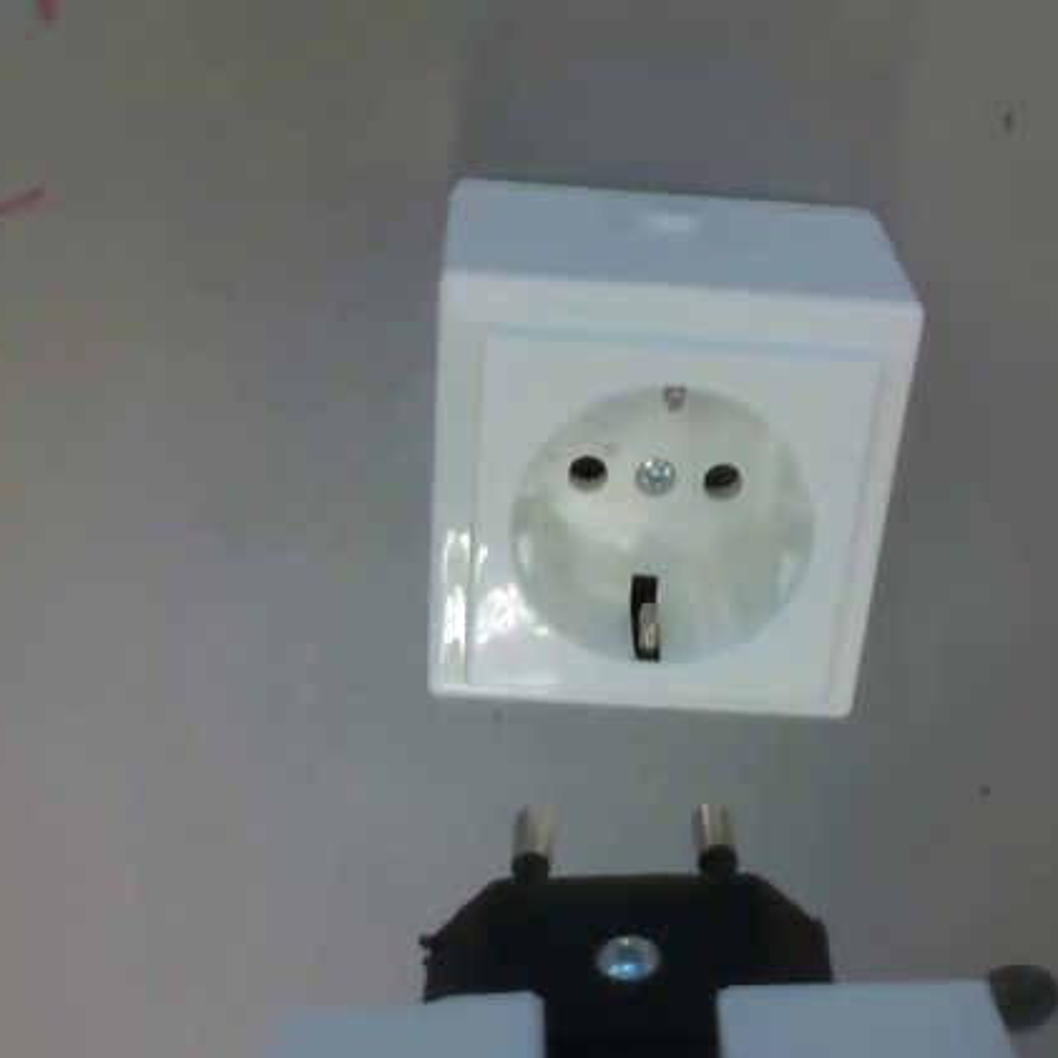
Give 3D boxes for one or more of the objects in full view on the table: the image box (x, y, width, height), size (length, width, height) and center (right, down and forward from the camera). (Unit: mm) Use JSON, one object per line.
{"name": "white power socket", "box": [430, 181, 492, 535], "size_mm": [60, 58, 53], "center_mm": [18, -13, 219]}

